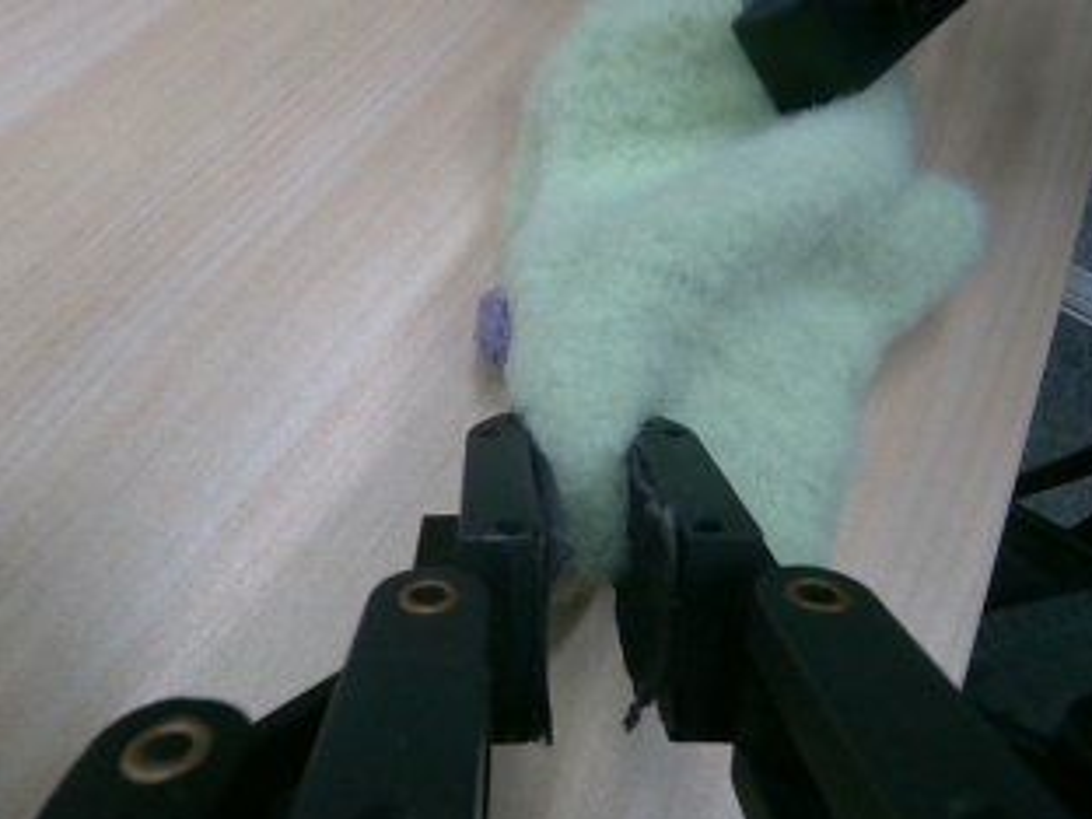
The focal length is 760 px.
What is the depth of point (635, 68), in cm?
11.8
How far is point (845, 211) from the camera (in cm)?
11.1
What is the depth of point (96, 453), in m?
0.114
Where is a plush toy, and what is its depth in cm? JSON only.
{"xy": [740, 239], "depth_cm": 10.3}
